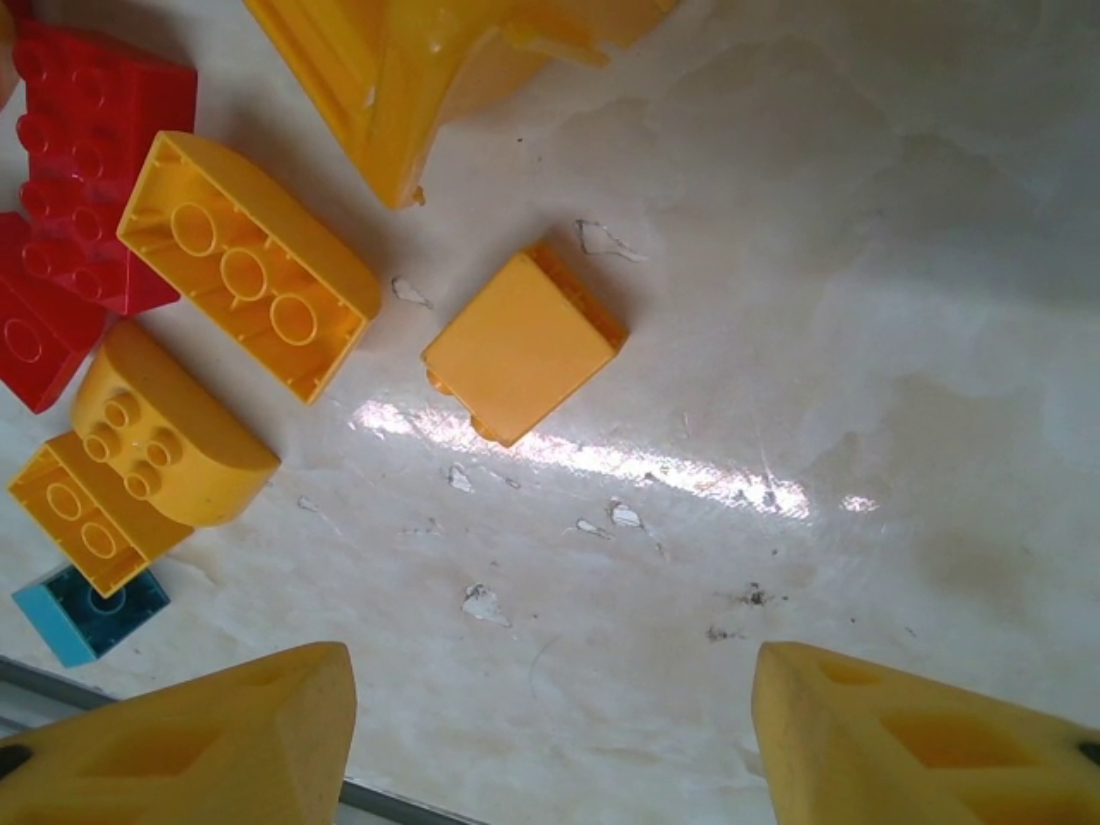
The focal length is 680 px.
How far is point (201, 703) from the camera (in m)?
0.072
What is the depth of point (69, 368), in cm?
19.0
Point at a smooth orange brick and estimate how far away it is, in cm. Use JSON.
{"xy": [519, 344], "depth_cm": 15.5}
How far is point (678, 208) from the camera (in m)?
0.149
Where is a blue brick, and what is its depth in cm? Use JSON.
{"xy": [91, 609], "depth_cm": 22.8}
